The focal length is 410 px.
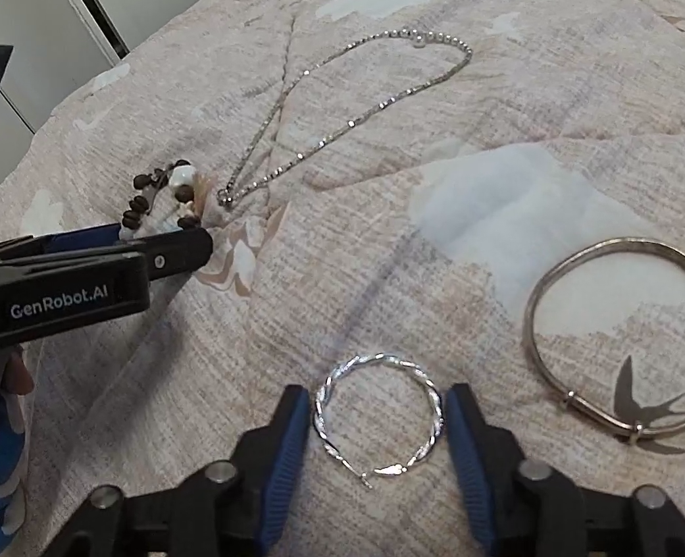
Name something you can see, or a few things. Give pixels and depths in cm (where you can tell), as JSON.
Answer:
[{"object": "twisted silver hoop", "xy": [376, 419]}, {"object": "necklace", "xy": [344, 108]}, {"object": "beaded bracelet", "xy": [162, 201]}, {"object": "swallow charm", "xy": [630, 407], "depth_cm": 8.5}]

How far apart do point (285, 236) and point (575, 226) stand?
0.347ft

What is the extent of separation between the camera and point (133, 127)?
0.26 metres

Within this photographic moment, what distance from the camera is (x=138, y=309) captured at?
120 mm

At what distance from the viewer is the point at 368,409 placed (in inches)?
4.39

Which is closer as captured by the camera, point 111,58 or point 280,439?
point 280,439

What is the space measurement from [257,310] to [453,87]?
5.36 inches

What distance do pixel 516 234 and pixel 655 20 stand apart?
0.24 metres

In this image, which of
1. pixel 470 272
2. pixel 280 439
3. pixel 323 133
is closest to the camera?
pixel 280 439

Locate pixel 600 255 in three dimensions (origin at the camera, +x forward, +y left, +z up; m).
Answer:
(0.110, -0.082, 0.008)

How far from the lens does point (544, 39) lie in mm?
179

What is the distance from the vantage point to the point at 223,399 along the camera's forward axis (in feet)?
0.42

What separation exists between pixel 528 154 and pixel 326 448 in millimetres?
127

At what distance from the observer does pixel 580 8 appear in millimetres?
195

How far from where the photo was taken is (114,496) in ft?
0.22

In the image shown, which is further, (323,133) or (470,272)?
(323,133)

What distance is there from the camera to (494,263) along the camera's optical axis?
121mm

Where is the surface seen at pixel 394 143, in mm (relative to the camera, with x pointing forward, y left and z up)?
(165, -21, 58)
